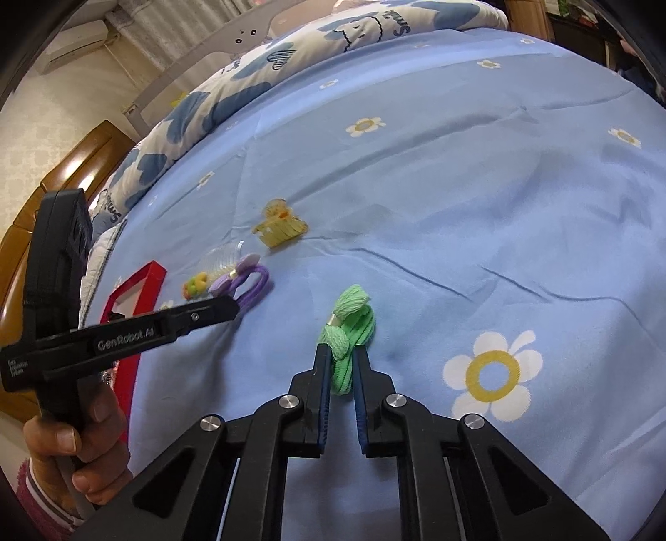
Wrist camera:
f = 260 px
Operator: Work out how far the spot at pixel (301, 304) is from the camera's viewpoint.
A) 17.1 centimetres B) 4.5 centimetres C) 33.3 centimetres D) 8.8 centimetres
Robot: A
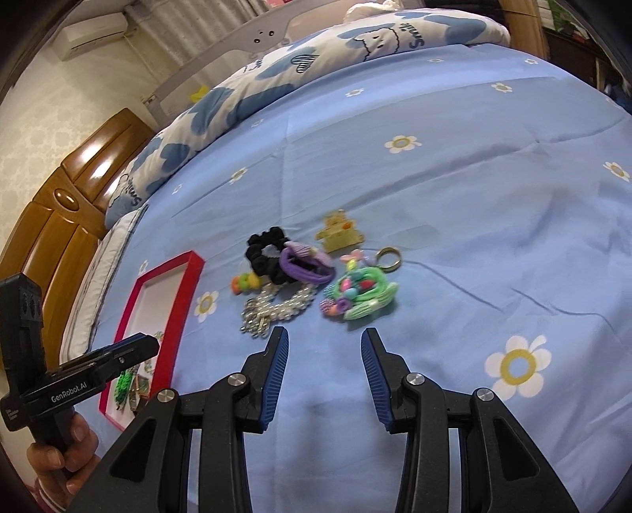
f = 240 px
Operator: Work out how far the spot at pixel (482, 121) is from the camera's viewpoint.
A) 24.7 centimetres B) 48.8 centimetres C) 12.5 centimetres D) 6.3 centimetres
Robot: A
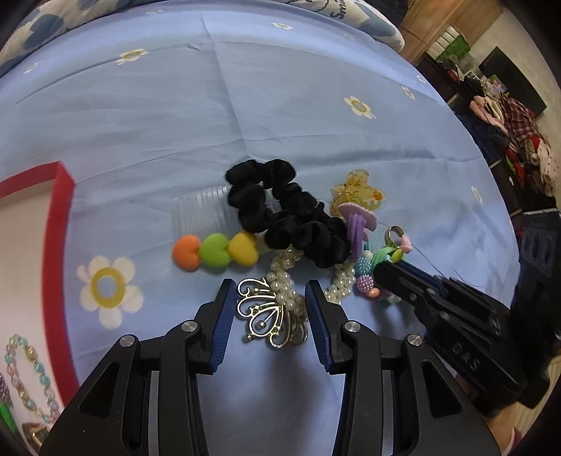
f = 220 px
Operator: Work out how far the spot at pixel (386, 208) is from the camera's viewpoint.
A) 18.5 centimetres B) 35.5 centimetres
Robot: A
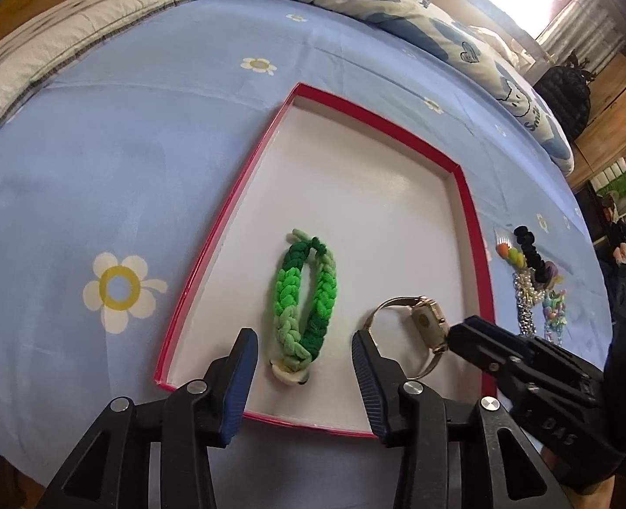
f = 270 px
Operator: Work out how far the spot at pixel (379, 325) is from the camera's viewpoint.
A) 9.8 centimetres B) 28.9 centimetres C) 16.9 centimetres D) 5.7 centimetres
Robot: C
